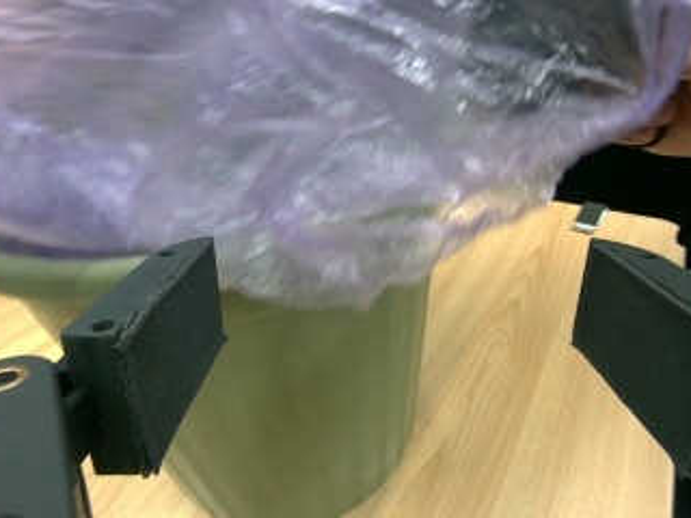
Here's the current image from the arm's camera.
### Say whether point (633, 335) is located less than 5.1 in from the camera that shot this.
yes

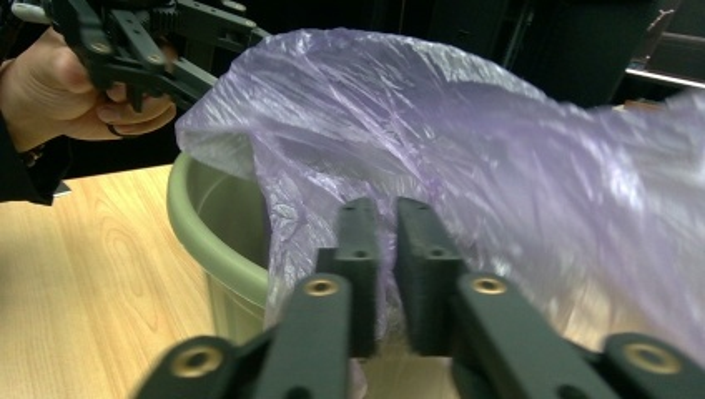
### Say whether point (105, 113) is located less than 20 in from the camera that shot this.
yes

